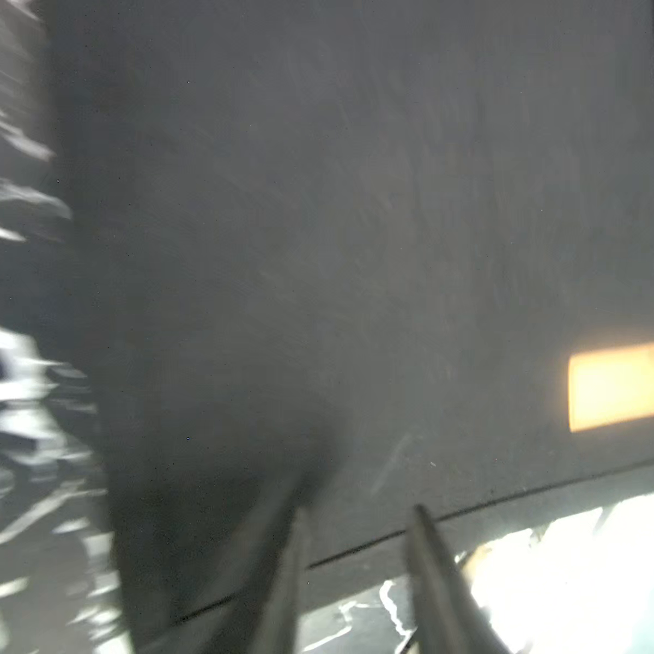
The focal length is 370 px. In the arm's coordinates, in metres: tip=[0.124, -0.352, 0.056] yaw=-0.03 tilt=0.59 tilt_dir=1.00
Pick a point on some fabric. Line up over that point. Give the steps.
Fabric: at (356, 227)
Where the gripper would land: (323, 470)
Offset right in the picture ≈ 0.012 m
Offset up in the picture ≈ 0.082 m
Picture right, in the arm's axes = (cos(yaw), sin(yaw)) = (cos(-0.03), sin(-0.03)) = (1.000, -0.030)
Picture up, in the arm's axes = (-sin(yaw), cos(yaw)) = (0.030, 1.000)
Move = offset right × picture right + offset up × picture up = 0.012 × (1.000, -0.030) + 0.082 × (0.030, 1.000) = (0.014, 0.082) m
New position = tip + move = (0.124, -0.352) + (0.014, 0.082) = (0.138, -0.270) m
Distance to move = √(0.014² + 0.082²) = 0.083 m
Lined up before the move (within 0.02 m)? 0.083 ≥ 0.02, so no
